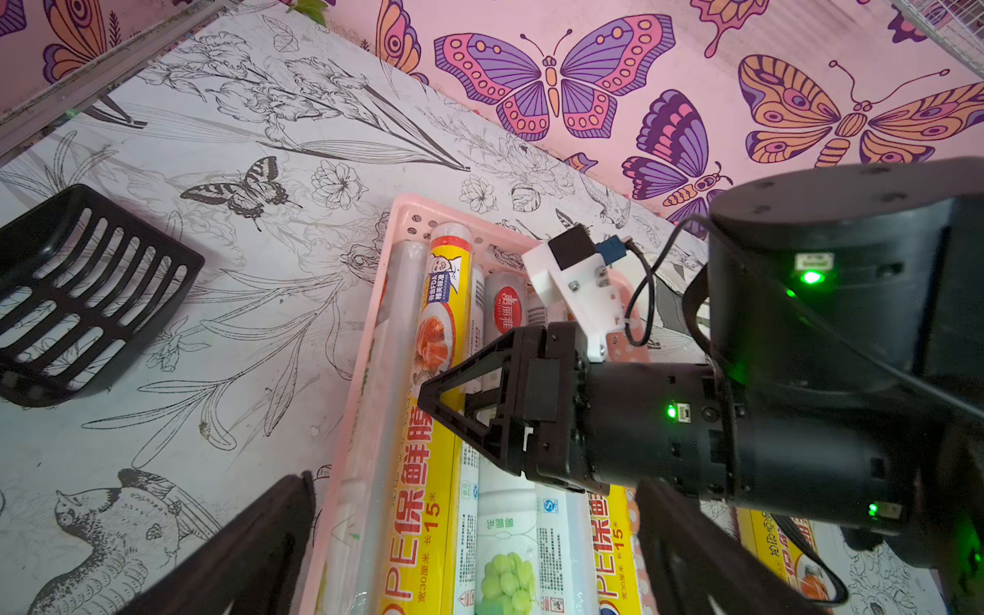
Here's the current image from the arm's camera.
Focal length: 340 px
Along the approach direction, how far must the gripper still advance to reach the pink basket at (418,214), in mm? Around 231 millimeters
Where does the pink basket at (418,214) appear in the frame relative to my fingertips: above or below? Above
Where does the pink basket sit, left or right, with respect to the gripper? Left
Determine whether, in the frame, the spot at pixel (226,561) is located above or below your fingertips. Below
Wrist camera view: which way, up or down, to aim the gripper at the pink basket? Up
